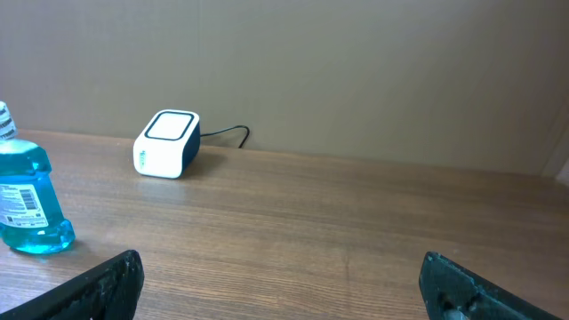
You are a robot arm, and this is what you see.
Question: Need depth of the point at x=296, y=235 from the camera. I need it in meters. Leave out the unit.
Answer: 0.400

Question: Which is more close to camera, the point at x=201, y=219 or the point at x=483, y=129?
Answer: point at x=201, y=219

Question: Camera distance of the point at x=388, y=51? I need it in meters. Leave out the unit.
Answer: 0.554

Question: What's the range from the camera to the point at x=535, y=60? I need it in meters. Leave out the unit.
Answer: 0.542

Question: Let me check the distance from the point at x=296, y=235 to the point at x=483, y=129. I need it in meters. Leave out the unit.
Answer: 0.484

Question: What's the range from the camera to the point at x=139, y=28? I need it in meters. Leave out the unit.
Answer: 0.569

Question: Camera-to-point at x=490, y=141 range? I need it in meters. Leave out the unit.
Answer: 0.615

